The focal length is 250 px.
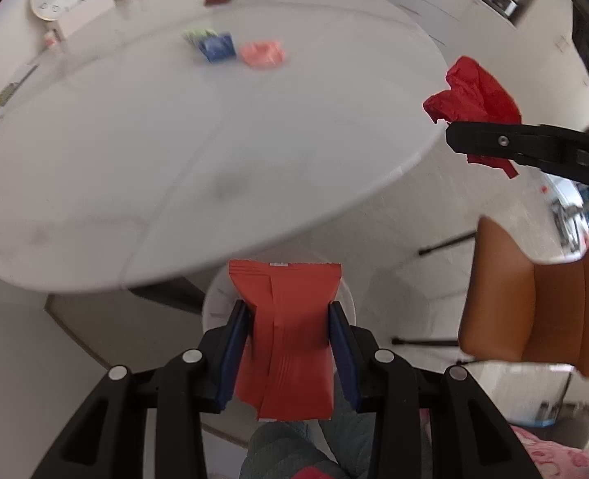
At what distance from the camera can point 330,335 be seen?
104 millimetres

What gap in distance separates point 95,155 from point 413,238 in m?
1.171

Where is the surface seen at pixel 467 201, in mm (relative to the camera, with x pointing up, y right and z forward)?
(236, 1016, 1226)

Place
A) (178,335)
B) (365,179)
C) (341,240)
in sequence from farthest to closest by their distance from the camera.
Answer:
(341,240)
(178,335)
(365,179)

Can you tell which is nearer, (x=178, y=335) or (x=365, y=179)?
(x=365, y=179)

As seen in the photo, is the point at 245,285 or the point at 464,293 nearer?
the point at 245,285

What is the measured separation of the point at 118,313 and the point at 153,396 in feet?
3.338

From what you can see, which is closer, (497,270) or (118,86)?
(118,86)

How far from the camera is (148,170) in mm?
196

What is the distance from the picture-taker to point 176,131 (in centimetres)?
21.2

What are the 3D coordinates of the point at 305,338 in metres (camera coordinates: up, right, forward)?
(-0.043, 0.005, 0.104)

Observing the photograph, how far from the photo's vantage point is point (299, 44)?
0.287m

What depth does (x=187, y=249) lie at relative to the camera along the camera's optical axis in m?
0.181

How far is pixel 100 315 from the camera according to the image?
30.65 inches

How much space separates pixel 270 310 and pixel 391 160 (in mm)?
205

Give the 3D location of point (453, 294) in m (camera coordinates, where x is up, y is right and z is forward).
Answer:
(-0.258, 0.785, 1.045)

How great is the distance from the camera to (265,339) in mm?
98

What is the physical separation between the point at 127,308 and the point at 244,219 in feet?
2.999

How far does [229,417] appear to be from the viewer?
74.6 centimetres

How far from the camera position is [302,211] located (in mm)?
204

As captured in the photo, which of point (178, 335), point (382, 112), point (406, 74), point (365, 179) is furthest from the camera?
point (178, 335)

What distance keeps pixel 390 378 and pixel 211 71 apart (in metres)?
0.332

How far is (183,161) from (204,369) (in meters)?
0.189
